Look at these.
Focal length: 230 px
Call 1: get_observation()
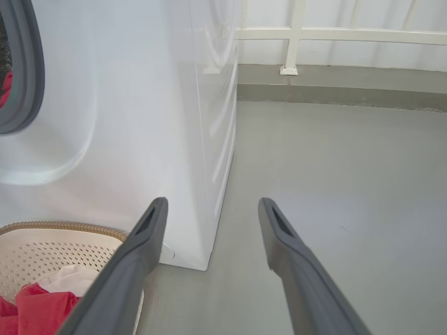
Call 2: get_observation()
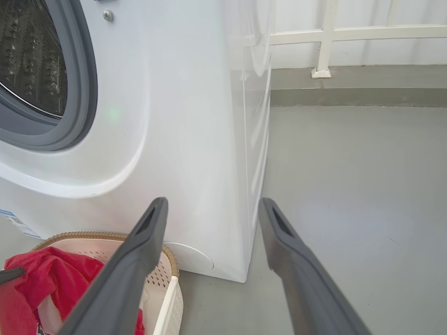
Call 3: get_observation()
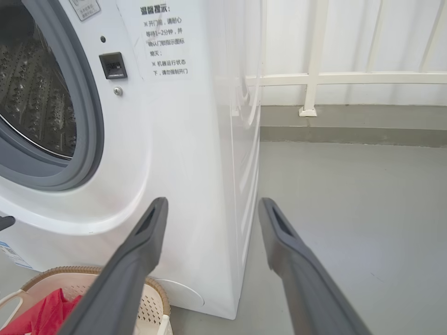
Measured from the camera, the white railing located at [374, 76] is 100 cm away.
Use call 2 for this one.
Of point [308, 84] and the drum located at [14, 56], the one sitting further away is point [308, 84].
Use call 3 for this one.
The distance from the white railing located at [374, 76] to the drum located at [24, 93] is 121 cm.
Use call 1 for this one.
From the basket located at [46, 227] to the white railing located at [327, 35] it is 114 cm.
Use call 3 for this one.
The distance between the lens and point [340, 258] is 56 cm.
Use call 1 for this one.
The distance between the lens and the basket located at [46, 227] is 37 cm.
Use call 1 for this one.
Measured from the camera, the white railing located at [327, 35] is 98 cm away.
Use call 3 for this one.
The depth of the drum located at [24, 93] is 53 cm.
